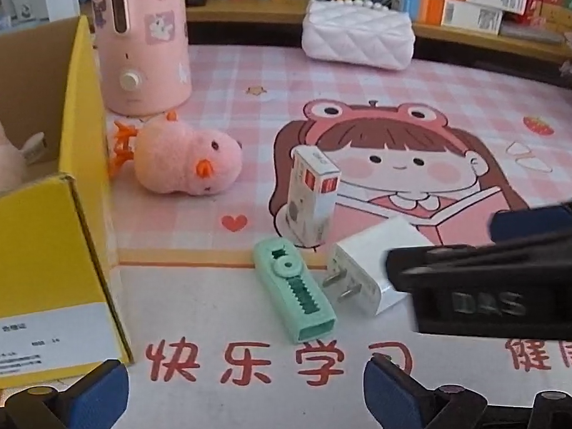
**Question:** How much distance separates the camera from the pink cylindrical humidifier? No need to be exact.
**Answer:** 34 cm

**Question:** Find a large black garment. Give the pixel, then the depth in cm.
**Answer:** Not in view

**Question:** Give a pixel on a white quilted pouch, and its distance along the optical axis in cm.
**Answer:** x=360, y=35, 45 cm

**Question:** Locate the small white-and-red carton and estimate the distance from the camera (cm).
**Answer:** x=313, y=197, 26 cm

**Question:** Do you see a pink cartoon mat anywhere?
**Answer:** Yes

